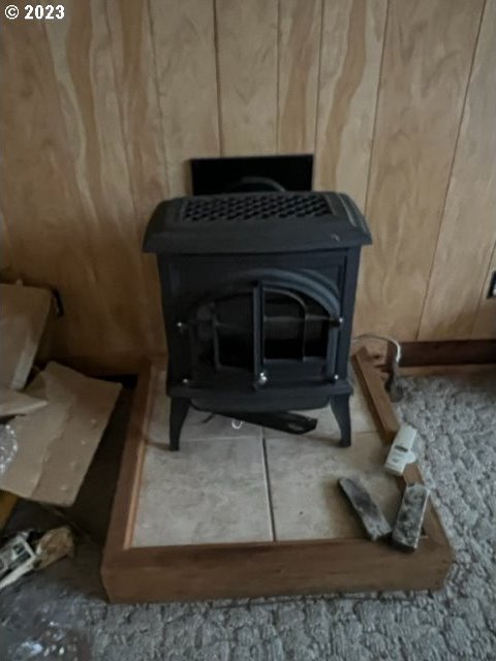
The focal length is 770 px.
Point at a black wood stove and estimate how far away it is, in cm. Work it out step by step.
Position in the image: (259, 304)
Opposite edges: (253, 180), (266, 426)
Size in pixels = √((266 − 253)² + (426 − 180)²) = 246 px
Actual size ≈ 65.0 cm
Distance from the camera = focal length × actual size / size in pixels = 770 × 65.0 / 246 = 203.5 cm
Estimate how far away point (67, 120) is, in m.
2.221
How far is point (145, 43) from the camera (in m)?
2.123
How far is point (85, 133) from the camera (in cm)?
224.6
